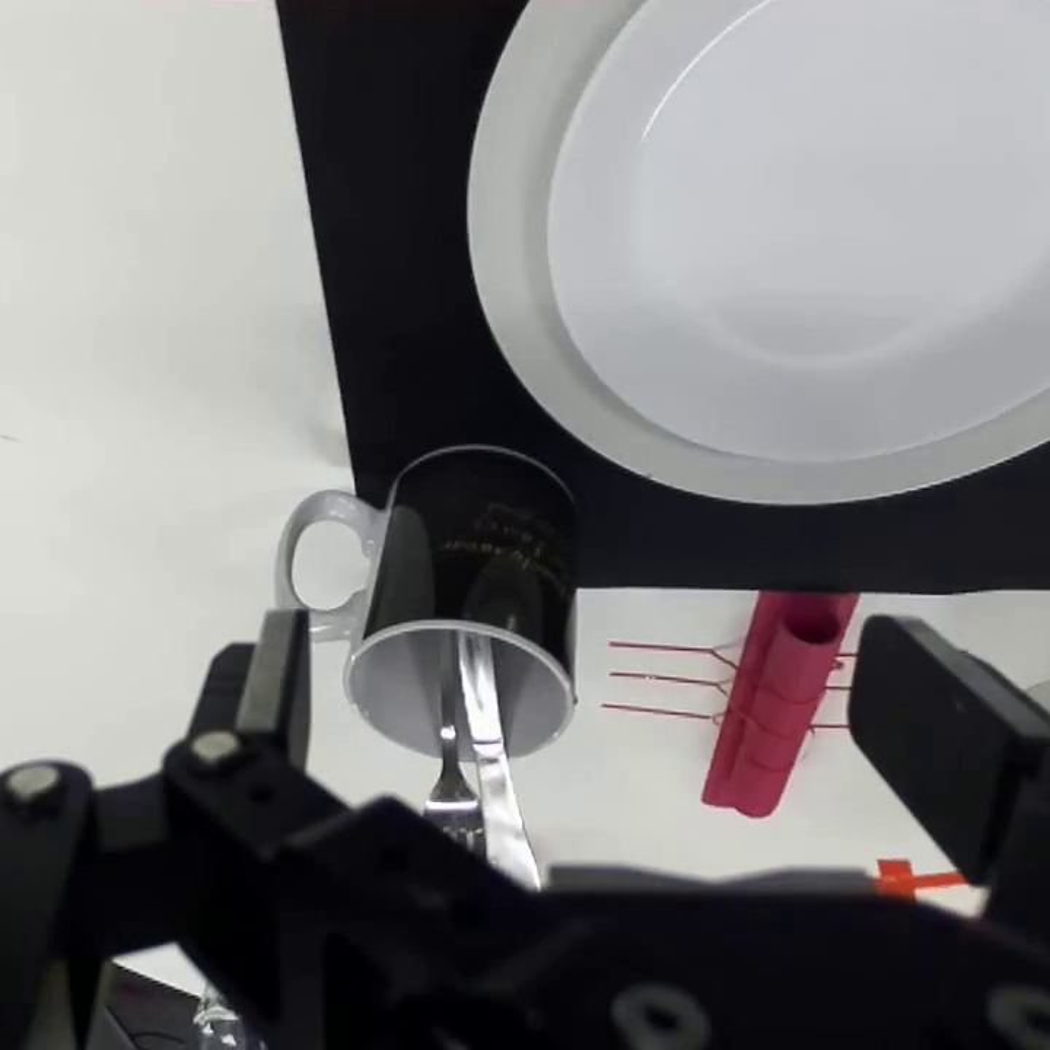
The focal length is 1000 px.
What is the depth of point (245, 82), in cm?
32.8
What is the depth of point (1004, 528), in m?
0.419
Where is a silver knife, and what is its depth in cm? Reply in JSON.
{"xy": [495, 779], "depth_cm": 39.8}
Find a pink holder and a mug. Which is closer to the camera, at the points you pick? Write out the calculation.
Pink holder: at (780, 700), depth ≈ 48.1 cm
Mug: at (486, 547), depth ≈ 37.6 cm
Comparison: 37.6 < 48.1
Answer: mug
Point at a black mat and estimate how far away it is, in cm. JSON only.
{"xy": [398, 261], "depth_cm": 36.6}
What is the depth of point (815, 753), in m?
0.550
